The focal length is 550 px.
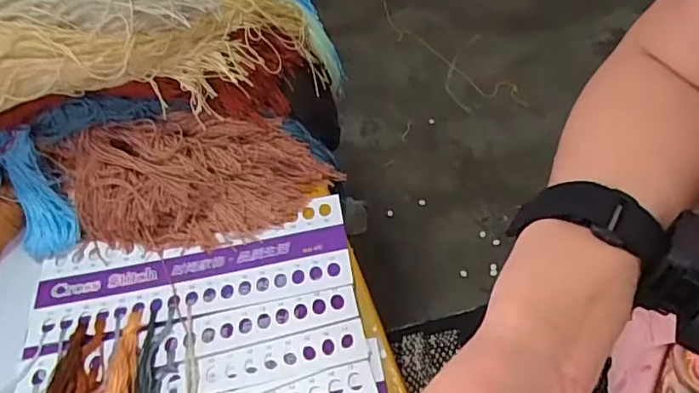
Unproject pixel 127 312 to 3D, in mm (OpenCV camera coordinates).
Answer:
(-161, 84, 401)

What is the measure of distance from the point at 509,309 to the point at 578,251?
0.043m

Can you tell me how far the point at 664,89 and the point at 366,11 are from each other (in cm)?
112.3

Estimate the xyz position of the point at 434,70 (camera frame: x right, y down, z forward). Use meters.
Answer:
(0.192, -0.284, 1.242)

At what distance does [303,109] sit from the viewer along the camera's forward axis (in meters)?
0.456

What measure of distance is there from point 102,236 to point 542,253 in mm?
343

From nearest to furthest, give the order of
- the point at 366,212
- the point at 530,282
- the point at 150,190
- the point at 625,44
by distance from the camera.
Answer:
the point at 530,282
the point at 625,44
the point at 150,190
the point at 366,212

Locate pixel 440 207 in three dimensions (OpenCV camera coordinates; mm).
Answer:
(180, 23, 1095)

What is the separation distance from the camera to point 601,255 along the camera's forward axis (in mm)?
233

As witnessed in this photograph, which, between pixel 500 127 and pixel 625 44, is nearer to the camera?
pixel 625 44

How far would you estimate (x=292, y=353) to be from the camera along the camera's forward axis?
1.229 feet

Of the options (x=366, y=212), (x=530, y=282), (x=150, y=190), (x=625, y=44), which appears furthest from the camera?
(x=366, y=212)

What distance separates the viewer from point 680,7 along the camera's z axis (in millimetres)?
277

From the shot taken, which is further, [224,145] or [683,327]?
[224,145]

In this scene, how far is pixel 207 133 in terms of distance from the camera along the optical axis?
42.9 centimetres

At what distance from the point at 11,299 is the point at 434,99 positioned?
969 mm

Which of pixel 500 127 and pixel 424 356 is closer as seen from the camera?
pixel 424 356

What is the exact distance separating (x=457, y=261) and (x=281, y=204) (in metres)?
0.664

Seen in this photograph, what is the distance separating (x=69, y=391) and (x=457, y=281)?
0.763 m

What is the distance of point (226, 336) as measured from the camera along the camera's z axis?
385mm

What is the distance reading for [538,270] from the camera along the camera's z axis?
22.4 cm

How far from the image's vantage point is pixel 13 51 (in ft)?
1.153

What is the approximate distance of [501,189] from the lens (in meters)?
1.109
